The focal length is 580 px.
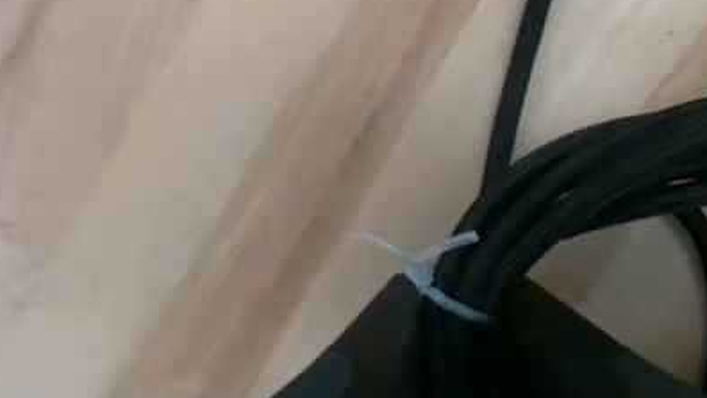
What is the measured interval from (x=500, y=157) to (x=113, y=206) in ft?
0.255

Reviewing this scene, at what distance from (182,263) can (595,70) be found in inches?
3.56

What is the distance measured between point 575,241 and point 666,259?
0.018m

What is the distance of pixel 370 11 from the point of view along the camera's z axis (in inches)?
4.48

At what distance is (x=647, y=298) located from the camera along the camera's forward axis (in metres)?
0.107

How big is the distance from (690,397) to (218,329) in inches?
3.39

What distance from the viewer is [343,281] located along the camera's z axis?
0.116 meters

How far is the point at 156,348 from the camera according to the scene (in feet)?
0.391

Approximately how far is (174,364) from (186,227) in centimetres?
2.8

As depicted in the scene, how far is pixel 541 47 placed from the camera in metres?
0.111

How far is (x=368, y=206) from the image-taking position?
11.5 centimetres

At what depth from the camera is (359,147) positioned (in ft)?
0.376

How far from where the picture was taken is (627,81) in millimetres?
110

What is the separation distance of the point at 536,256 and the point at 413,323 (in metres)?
0.023

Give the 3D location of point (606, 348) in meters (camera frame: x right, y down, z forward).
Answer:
(0.032, 0.019, 0.071)

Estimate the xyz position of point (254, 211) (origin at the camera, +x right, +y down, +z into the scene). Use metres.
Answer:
(-0.020, 0.002, 0.117)

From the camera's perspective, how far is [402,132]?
114mm

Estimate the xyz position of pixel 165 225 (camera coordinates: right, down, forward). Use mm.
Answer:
(-38, 5, 118)
